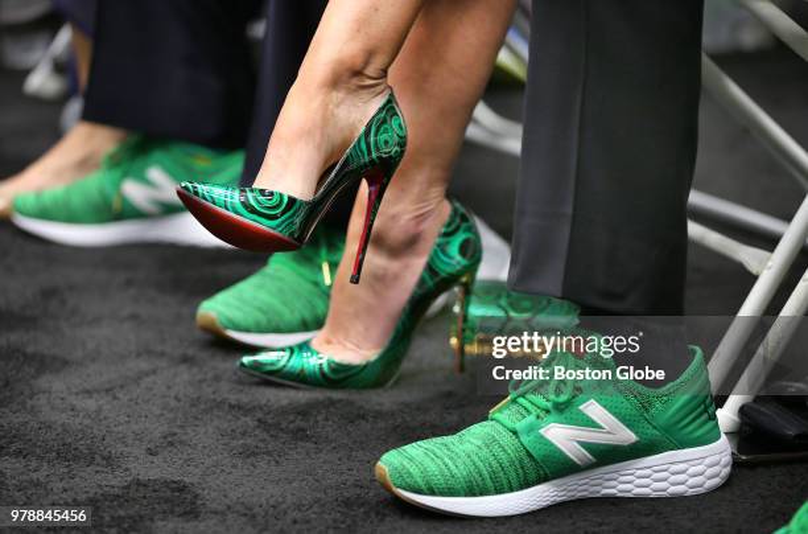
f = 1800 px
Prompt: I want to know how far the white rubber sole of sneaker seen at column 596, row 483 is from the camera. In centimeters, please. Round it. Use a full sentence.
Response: The white rubber sole of sneaker seen at column 596, row 483 lies at roughly 142 centimeters from the camera.

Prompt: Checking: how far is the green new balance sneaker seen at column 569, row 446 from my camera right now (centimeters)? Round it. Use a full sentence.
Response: In this image, the depth of the green new balance sneaker seen at column 569, row 446 is roughly 140 centimeters.

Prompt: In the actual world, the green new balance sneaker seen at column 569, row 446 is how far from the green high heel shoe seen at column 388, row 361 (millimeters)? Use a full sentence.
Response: Measured point to point, the green new balance sneaker seen at column 569, row 446 and the green high heel shoe seen at column 388, row 361 are 310 millimeters apart.

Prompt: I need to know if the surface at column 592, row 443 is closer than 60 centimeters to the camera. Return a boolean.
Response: False

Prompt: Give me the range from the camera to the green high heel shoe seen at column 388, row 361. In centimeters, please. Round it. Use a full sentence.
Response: The estimated depth of the green high heel shoe seen at column 388, row 361 from the camera is 167 centimeters.

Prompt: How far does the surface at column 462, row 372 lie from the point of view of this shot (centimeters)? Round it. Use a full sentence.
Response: Looking through the camera, the surface at column 462, row 372 is about 171 centimeters away.

